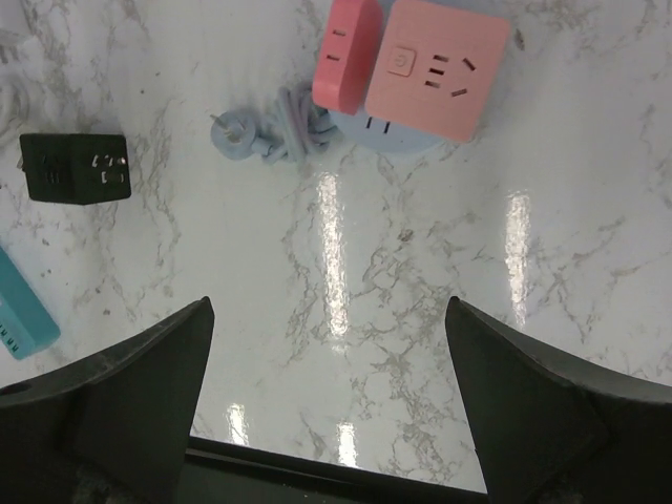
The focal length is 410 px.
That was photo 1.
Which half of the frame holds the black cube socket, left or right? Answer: Left
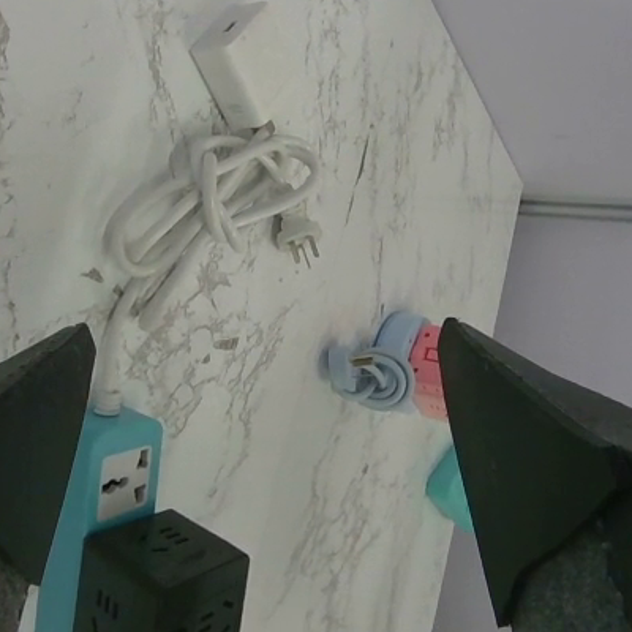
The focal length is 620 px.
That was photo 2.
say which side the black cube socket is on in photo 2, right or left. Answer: Left
